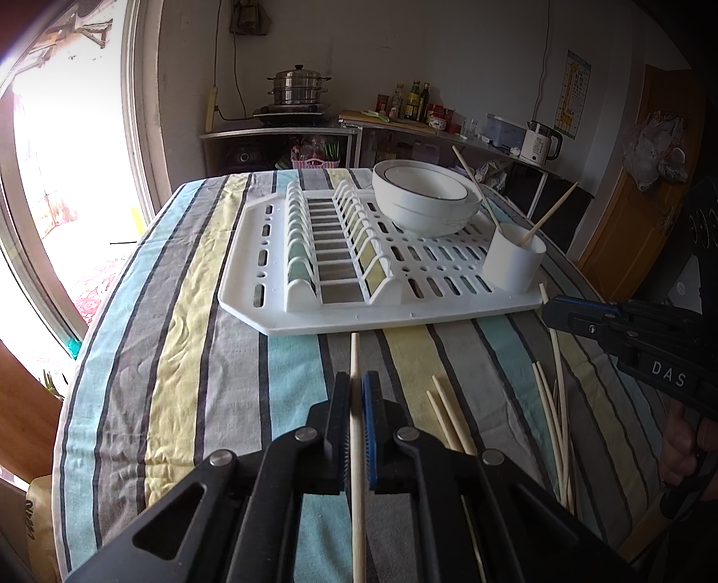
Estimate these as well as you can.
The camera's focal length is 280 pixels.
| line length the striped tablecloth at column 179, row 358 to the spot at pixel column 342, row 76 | 63.9 in |
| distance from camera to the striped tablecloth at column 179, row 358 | 7.9 in |
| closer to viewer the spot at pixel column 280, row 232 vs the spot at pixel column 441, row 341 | the spot at pixel column 441, row 341 |
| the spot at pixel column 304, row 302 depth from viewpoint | 9.2 in |
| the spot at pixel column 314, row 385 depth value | 8.0 in |
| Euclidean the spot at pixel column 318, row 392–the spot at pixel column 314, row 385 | 0.3 in |
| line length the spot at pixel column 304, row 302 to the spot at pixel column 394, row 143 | 57.3 in |
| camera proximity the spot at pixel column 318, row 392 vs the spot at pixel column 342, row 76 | the spot at pixel column 318, row 392 |
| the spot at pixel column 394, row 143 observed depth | 52.6 in |
